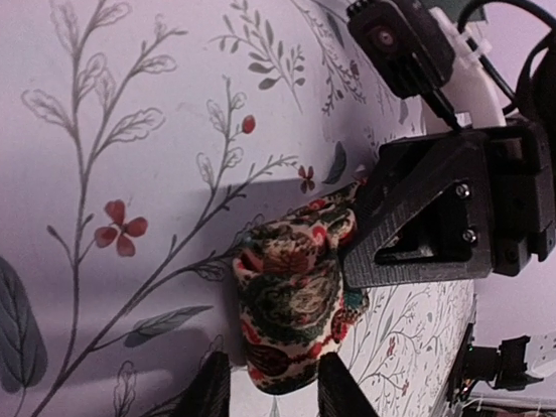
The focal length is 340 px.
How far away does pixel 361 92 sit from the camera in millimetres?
192

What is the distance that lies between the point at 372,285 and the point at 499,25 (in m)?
0.76

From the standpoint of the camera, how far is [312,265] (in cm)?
10.2

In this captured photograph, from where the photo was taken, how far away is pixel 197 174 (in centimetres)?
9.8

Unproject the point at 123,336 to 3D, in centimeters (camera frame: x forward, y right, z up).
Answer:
(7.7, -3.9, -3.3)

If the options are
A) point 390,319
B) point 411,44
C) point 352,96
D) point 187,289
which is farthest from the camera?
point 390,319

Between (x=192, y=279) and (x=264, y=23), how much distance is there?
10.0cm

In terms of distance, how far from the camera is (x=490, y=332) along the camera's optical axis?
675mm

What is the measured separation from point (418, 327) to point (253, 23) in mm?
277

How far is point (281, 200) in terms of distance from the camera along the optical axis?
0.423 feet

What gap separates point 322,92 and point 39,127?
0.13 meters

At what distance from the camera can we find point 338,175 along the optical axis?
16.4 cm

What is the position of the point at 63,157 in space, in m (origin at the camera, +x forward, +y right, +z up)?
(0.067, -0.048, 0.011)

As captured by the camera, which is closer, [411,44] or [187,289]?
[187,289]

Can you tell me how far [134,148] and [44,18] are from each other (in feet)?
0.14

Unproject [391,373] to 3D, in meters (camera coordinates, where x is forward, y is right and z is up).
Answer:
(0.226, 0.084, -0.123)

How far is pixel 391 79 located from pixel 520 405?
2.916 feet

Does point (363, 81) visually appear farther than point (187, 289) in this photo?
Yes

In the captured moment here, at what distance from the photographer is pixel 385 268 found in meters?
0.13

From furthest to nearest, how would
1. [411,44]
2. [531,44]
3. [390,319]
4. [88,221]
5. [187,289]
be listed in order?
1. [531,44]
2. [390,319]
3. [411,44]
4. [187,289]
5. [88,221]

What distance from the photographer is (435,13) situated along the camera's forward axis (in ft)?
0.43

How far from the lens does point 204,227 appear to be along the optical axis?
0.10m
